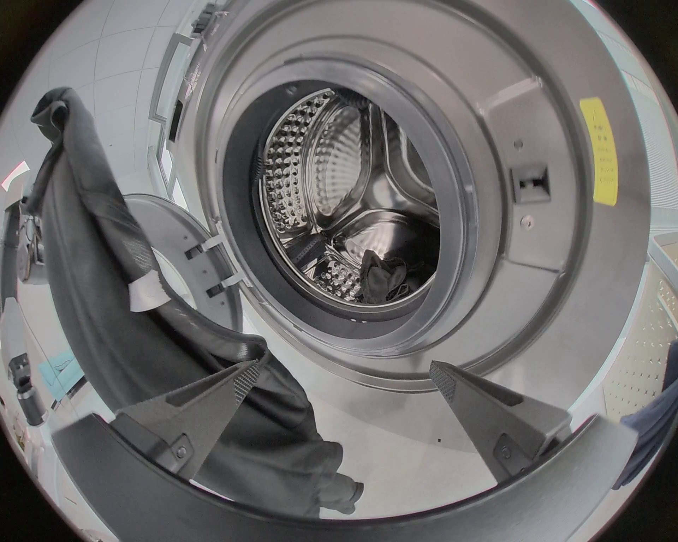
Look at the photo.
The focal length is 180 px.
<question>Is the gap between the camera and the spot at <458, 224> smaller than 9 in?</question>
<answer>yes</answer>
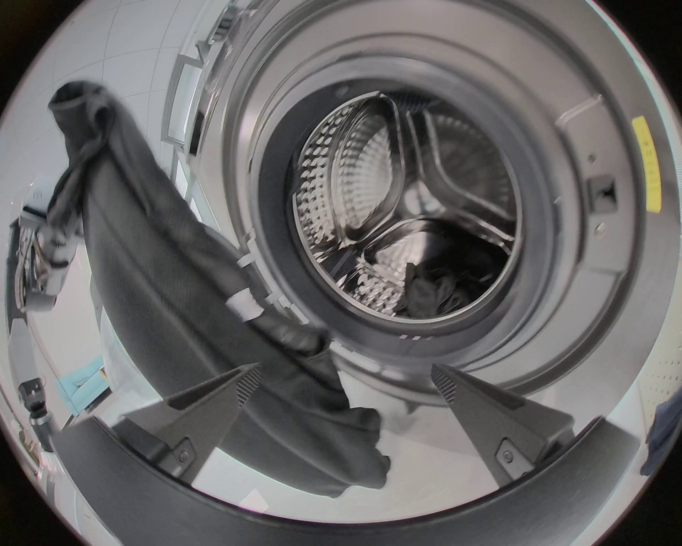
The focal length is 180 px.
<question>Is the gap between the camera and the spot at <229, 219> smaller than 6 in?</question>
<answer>no</answer>
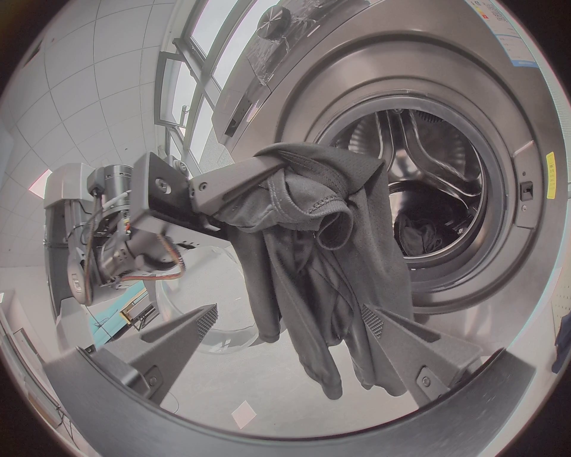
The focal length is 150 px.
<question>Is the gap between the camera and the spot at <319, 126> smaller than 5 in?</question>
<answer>no</answer>
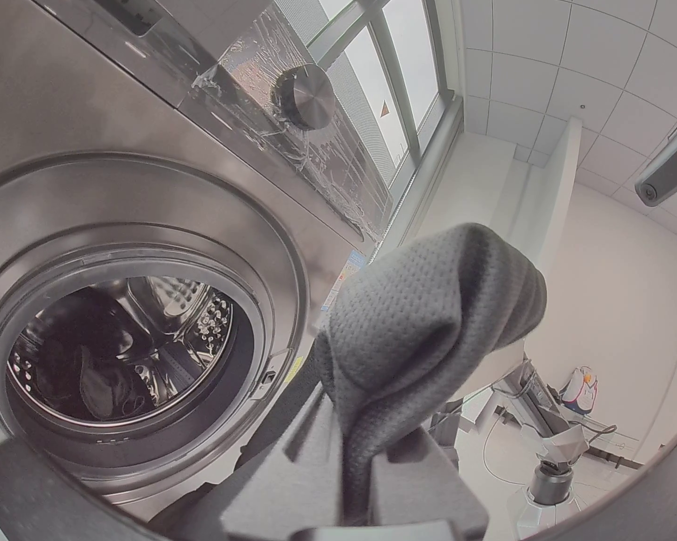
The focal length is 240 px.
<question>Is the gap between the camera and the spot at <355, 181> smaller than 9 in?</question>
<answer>no</answer>
